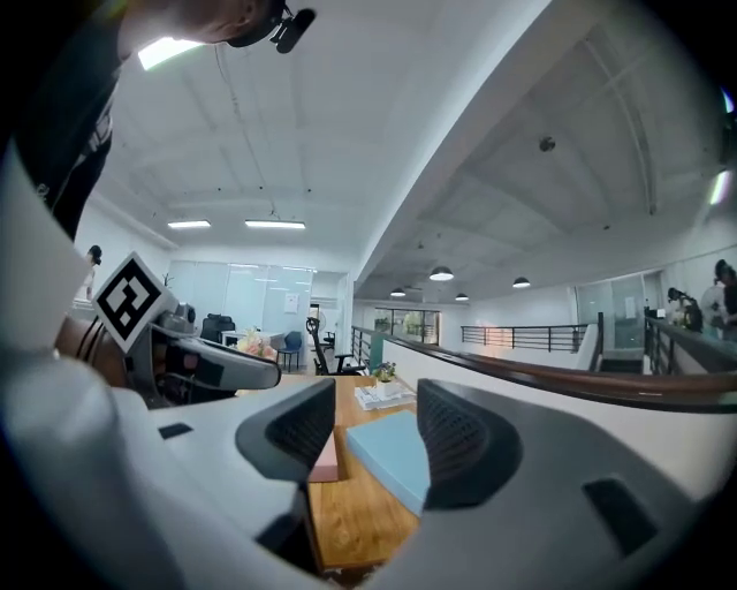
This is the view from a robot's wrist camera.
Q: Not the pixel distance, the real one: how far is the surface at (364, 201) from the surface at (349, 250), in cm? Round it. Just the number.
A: 141
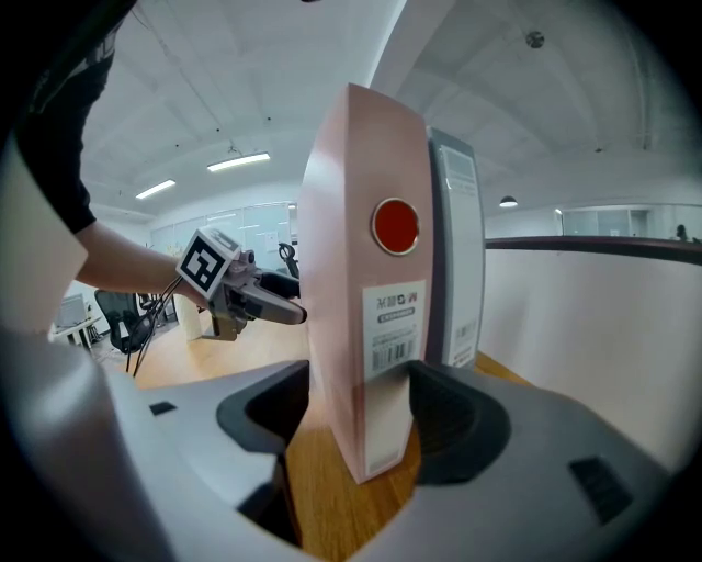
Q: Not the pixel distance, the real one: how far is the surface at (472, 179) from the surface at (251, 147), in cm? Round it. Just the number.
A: 452
